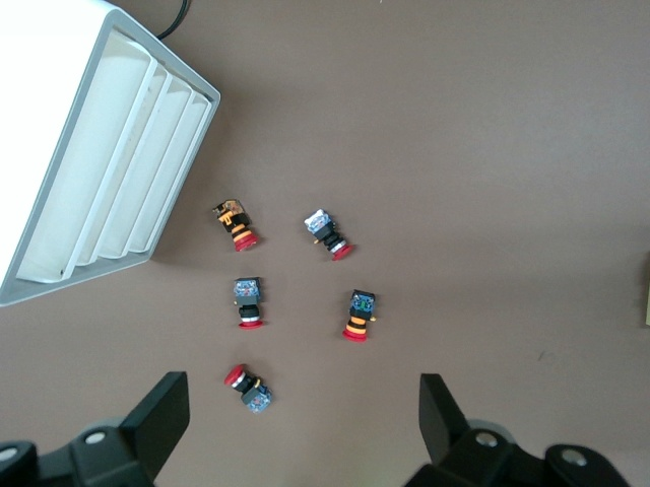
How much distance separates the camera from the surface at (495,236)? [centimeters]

61.2 centimeters.

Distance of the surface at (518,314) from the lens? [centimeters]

62.6 centimeters.

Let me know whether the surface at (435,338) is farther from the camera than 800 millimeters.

No.

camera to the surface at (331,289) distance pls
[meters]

0.632 meters.

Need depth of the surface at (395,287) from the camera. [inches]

24.7 inches.

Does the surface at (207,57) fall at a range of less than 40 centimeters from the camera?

No.

